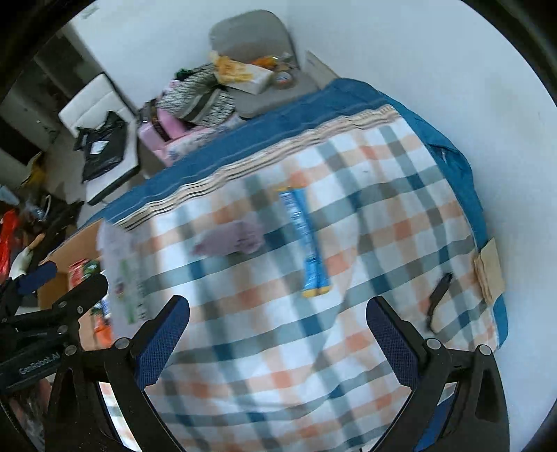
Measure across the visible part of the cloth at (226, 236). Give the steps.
Physical span ≈ 4.8 cm
Opposite edges: (222, 224), (232, 253)
Span in pixels = √((232 − 222)² + (253 − 224)²) = 31 px
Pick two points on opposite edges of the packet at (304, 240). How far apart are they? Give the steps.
Physical span ≈ 16.8 cm
Opposite edges: (292, 188), (318, 295)
Span in pixels = √((318 − 292)² + (295 − 188)²) = 110 px
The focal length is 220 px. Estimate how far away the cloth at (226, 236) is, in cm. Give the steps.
Depth = focal length × physical span / span in pixels = 220 × 4.8 / 31 = 34.1 cm
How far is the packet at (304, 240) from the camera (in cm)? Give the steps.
Depth = focal length × physical span / span in pixels = 220 × 16.8 / 110 = 33.6 cm
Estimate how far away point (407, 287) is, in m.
0.304
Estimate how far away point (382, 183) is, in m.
0.326
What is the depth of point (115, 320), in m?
0.231
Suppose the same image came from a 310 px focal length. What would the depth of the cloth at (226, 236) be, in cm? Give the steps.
Depth = focal length × physical span / span in pixels = 310 × 4.8 / 31 = 48.0 cm
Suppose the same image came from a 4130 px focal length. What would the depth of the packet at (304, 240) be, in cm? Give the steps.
Depth = focal length × physical span / span in pixels = 4130 × 16.8 / 110 = 630.8 cm
